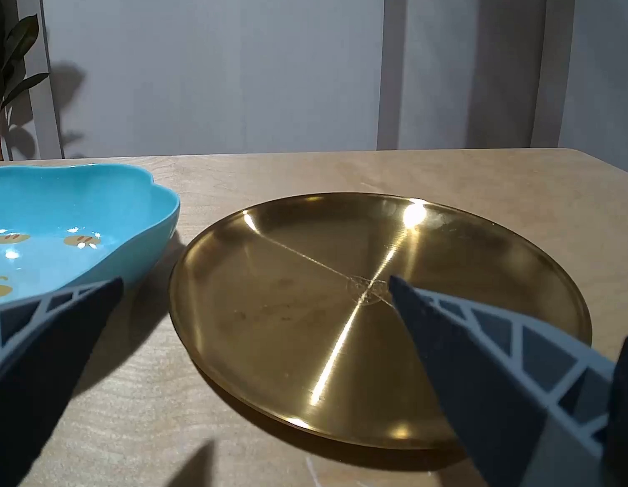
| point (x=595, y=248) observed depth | 0.305 metres |
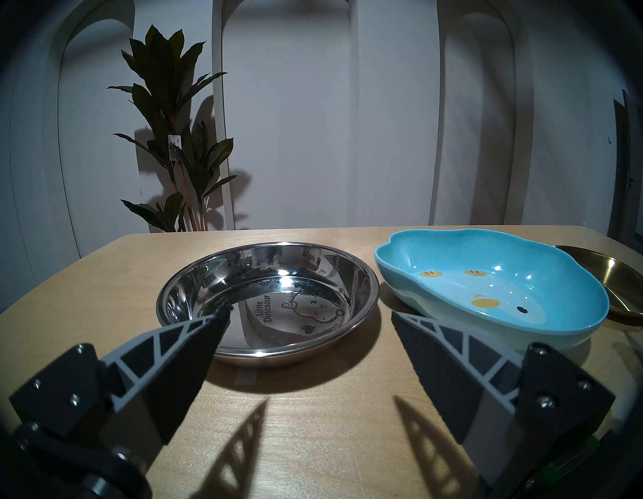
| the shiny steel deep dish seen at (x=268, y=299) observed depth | 0.261 metres |
